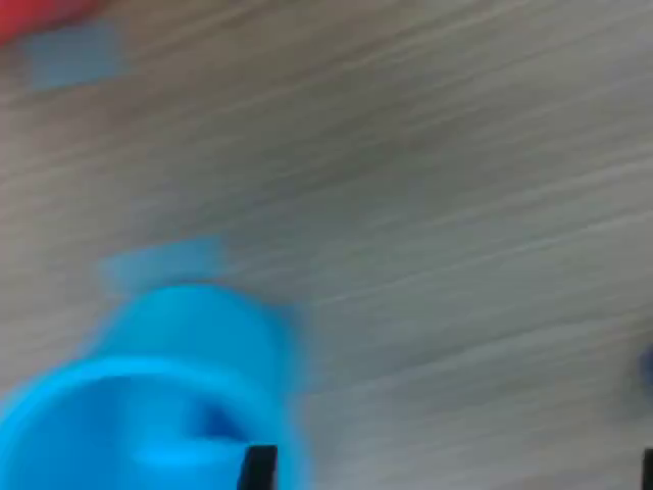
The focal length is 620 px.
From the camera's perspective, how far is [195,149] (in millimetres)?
231

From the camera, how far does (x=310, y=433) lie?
0.28 m

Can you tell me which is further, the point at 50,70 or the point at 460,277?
the point at 460,277

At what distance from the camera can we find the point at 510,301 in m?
0.26

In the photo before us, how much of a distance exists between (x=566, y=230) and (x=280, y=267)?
0.11 m

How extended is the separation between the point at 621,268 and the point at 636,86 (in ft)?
0.23

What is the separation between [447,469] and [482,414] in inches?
1.24

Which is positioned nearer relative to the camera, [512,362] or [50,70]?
[50,70]

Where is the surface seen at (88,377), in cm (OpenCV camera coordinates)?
(-6.7, 3.7, 17.9)

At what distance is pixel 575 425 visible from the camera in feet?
0.91

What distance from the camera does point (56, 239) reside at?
24.2cm

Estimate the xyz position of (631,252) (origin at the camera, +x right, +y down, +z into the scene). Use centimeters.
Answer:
(12.1, 0.2, 24.9)

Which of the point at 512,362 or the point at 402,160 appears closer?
the point at 402,160

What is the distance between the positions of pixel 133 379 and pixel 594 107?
20.8cm

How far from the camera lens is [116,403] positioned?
0.857 feet

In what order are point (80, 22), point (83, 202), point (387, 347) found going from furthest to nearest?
point (387, 347)
point (83, 202)
point (80, 22)

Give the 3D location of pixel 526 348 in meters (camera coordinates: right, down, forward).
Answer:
(0.084, 0.043, 0.263)

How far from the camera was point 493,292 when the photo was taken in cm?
25.4

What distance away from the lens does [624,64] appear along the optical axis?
22.4 cm

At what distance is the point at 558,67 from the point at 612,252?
77mm

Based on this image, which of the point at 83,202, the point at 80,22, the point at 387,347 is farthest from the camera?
the point at 387,347

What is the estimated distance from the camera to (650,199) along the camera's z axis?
242 mm

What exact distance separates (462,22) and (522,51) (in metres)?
0.02
